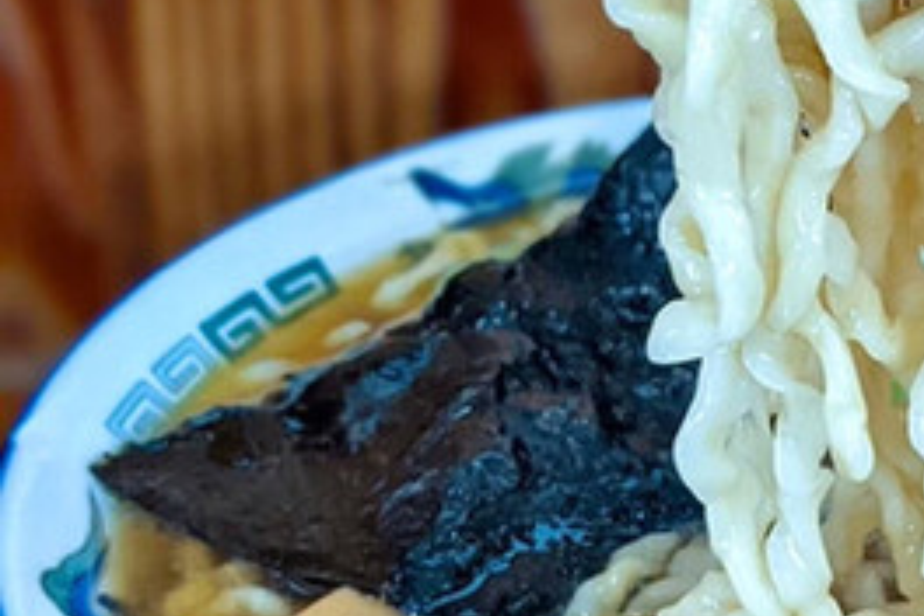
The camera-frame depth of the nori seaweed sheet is 16.2 inches.
